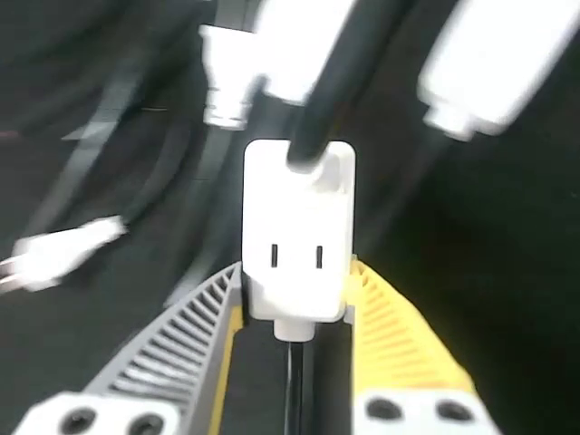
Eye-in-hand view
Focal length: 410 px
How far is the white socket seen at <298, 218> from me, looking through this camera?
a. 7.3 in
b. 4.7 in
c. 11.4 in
b. 4.7 in
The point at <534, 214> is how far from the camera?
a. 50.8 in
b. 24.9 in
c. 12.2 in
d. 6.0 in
d. 6.0 in
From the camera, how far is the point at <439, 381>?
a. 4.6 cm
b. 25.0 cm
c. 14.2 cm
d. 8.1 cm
d. 8.1 cm
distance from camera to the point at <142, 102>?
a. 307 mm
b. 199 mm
b. 199 mm
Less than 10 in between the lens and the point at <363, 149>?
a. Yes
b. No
a. Yes
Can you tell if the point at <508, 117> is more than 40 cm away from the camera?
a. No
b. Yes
a. No
